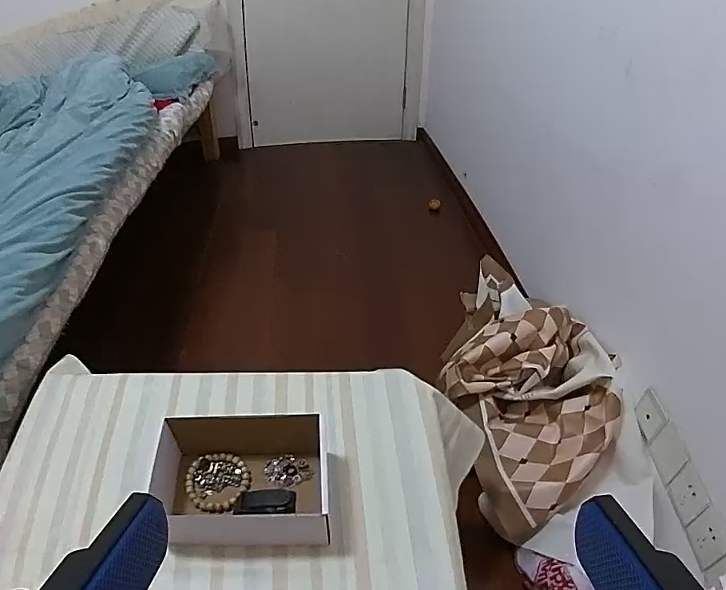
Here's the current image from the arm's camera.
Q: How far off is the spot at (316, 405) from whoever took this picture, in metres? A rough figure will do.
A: Depth: 0.6 meters.
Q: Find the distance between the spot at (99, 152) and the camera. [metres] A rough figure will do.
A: It's about 1.0 meters away.
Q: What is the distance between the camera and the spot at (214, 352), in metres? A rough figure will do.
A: It's about 1.3 meters away.
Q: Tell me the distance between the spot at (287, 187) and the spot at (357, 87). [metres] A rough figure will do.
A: The distance is about 0.7 meters.
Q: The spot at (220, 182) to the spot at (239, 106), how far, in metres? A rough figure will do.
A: Close to 0.5 meters.
